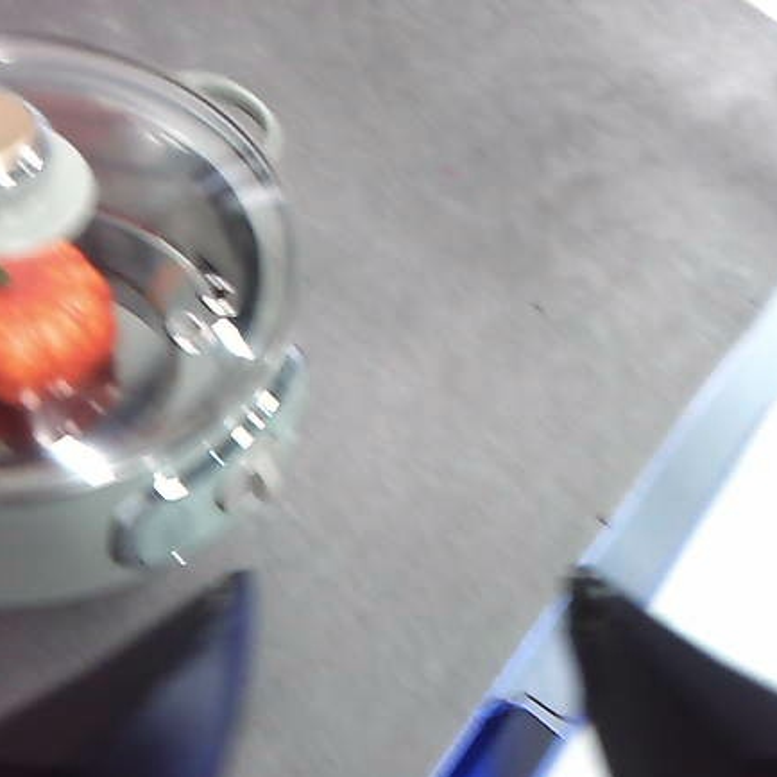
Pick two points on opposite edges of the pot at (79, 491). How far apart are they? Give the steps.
Actual size ≈ 26.2 cm
Edge pixels: (63, 43), (63, 598)
Apparent size = 598 − 43 = 555 px
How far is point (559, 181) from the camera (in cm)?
63.4
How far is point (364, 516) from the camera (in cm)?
46.6
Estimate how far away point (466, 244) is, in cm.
58.2
